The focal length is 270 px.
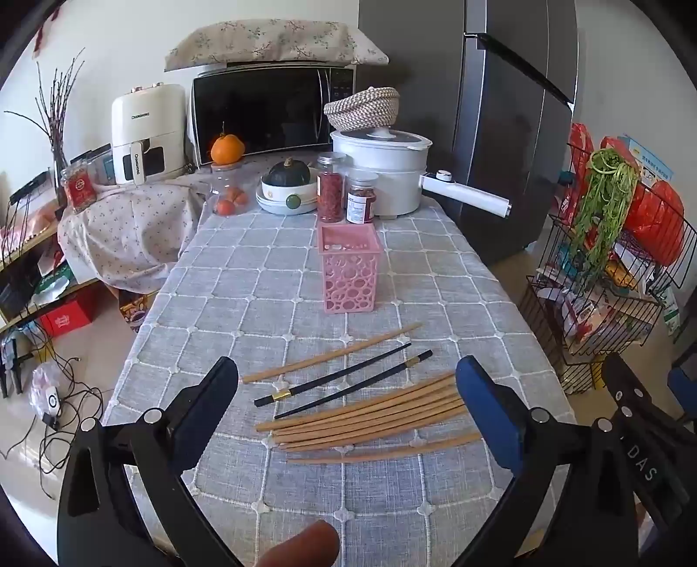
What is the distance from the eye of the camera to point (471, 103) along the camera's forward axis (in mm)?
519

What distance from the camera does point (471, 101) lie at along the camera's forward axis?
0.514 metres

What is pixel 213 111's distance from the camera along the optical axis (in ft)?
1.663

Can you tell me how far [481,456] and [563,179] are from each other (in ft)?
8.672

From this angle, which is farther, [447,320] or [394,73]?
[394,73]

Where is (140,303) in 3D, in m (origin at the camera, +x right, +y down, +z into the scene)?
(-0.611, 0.055, 0.618)

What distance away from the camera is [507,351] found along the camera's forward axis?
31.3 centimetres

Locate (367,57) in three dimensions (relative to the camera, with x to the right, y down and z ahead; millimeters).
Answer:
(55, -629, 545)

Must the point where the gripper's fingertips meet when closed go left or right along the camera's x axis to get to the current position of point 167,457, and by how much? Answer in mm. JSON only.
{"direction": "left", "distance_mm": 48}

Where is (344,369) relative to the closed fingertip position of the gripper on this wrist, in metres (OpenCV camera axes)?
(-0.004, 0.061, 0.163)

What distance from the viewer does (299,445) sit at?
22.3cm

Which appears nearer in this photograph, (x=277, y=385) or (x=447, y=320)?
(x=277, y=385)

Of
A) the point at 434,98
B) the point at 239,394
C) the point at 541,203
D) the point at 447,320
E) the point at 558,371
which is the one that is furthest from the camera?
the point at 541,203

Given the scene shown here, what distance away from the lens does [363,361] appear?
0.310 m

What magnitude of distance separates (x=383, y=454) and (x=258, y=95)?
773 millimetres

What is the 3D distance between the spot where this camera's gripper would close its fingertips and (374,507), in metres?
0.168

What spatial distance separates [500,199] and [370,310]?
37.8 cm

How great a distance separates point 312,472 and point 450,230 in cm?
53.8

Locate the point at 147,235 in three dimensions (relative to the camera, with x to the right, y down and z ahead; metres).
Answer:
(-0.551, -0.135, 0.575)

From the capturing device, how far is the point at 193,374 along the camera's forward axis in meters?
0.276

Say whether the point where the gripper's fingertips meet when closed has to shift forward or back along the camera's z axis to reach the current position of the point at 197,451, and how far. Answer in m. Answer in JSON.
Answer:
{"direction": "back", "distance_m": 0.065}

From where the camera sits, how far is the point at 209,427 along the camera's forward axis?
3.02 inches

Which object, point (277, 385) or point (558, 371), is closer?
point (277, 385)

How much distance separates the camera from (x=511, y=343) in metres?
0.322

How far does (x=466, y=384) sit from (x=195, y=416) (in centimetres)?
10.1

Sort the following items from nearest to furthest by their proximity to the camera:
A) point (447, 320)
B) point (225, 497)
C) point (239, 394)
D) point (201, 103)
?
point (225, 497), point (239, 394), point (447, 320), point (201, 103)

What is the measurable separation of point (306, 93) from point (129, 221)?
59.8 cm
